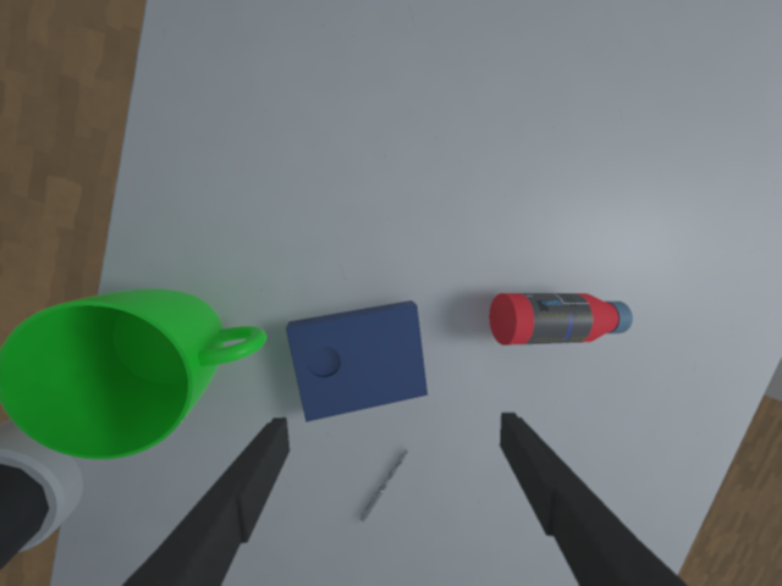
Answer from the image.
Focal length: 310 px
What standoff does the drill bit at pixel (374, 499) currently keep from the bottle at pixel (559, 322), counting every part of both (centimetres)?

13 cm

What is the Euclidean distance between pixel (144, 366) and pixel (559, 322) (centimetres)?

32 cm

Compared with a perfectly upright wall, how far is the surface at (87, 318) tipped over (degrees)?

6°

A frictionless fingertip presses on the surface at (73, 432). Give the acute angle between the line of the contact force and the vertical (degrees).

89°

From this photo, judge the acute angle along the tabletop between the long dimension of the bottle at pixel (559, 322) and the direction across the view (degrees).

2°

